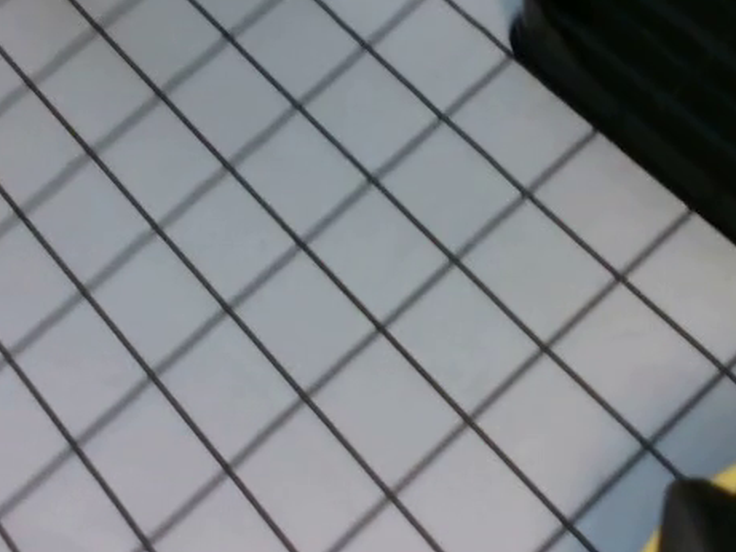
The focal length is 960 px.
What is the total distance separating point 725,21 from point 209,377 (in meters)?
0.259

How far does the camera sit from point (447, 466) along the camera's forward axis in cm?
36.4

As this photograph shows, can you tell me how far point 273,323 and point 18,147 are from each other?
153mm

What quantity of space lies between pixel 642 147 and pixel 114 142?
0.229 meters

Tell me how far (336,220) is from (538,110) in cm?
9.7

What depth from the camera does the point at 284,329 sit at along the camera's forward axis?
392 mm

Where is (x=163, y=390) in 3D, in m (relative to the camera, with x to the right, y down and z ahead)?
(-0.083, 0.047, 0.390)

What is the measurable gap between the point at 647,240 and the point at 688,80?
0.071 meters

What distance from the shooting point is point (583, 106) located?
0.406 metres

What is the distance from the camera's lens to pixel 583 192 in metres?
0.395

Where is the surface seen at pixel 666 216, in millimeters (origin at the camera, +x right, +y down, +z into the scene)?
(117, -24, 387)

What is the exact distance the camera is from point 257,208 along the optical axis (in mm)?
412

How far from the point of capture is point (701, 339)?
1.208 ft

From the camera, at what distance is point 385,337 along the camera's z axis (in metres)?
0.386

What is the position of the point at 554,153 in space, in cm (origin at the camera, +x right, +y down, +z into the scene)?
(7.7, -5.1, 40.2)

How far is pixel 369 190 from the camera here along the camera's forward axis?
40.8 cm

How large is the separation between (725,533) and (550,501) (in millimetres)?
265

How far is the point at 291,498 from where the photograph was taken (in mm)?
368
